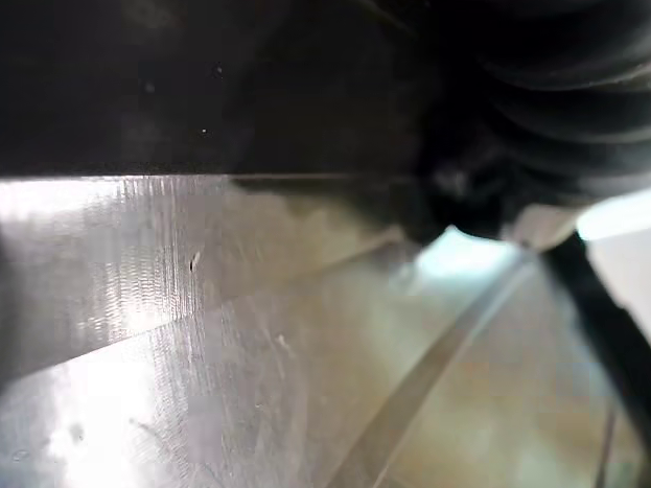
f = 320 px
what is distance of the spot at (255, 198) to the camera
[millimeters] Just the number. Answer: 64
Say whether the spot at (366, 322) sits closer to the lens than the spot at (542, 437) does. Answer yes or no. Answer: Yes
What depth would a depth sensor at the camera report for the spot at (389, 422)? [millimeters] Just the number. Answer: 72
